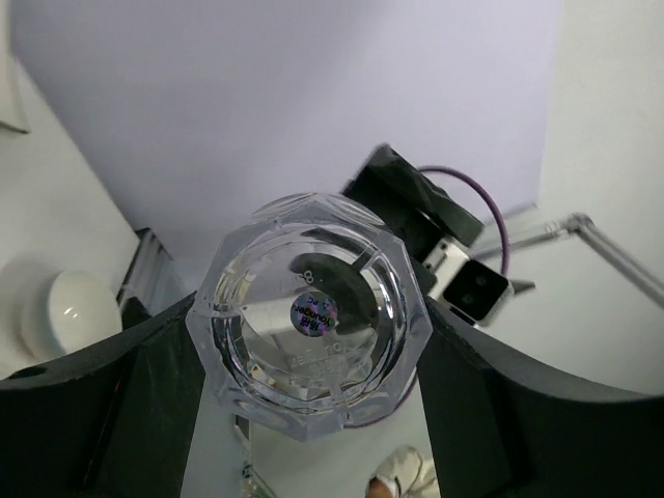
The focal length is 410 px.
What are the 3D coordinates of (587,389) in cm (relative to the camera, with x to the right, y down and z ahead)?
(4.1, 2.2, 6.5)

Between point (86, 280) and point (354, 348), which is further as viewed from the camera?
point (86, 280)

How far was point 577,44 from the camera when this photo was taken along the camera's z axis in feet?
2.724

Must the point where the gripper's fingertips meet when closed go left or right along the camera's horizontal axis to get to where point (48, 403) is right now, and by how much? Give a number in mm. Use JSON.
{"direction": "left", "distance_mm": 37}

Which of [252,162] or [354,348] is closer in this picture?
[354,348]

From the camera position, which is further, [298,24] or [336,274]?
[298,24]

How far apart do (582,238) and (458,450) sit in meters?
1.217

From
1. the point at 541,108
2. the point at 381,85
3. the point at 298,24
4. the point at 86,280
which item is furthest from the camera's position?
the point at 541,108

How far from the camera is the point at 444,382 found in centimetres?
10.6

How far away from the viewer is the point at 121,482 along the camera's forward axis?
0.272 feet

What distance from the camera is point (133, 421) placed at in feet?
0.282

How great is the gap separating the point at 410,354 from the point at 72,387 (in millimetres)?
91

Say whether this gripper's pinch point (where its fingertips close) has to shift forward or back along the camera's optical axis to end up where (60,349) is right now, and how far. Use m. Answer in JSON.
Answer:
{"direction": "forward", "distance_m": 0.273}

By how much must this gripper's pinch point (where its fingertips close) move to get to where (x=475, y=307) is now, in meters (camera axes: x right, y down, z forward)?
(0.121, 0.027, 0.173)

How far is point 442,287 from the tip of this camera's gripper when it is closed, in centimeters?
20.6

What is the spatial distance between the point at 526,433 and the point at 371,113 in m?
0.748

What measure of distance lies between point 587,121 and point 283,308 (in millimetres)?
1070

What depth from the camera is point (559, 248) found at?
1.184 meters

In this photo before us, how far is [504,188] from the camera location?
0.901m

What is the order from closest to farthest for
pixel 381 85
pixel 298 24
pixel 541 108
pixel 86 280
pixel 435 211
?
pixel 435 211, pixel 86 280, pixel 298 24, pixel 381 85, pixel 541 108

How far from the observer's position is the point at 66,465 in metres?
0.067

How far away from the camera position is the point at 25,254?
482 mm

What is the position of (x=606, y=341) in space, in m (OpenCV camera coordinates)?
(1.037, 0.339, 1.510)

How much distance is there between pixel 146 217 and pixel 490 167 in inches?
28.21

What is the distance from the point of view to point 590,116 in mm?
931

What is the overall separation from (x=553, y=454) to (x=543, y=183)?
109.7cm

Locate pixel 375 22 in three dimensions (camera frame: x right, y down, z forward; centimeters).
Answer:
(7.3, -37.6, 66.1)
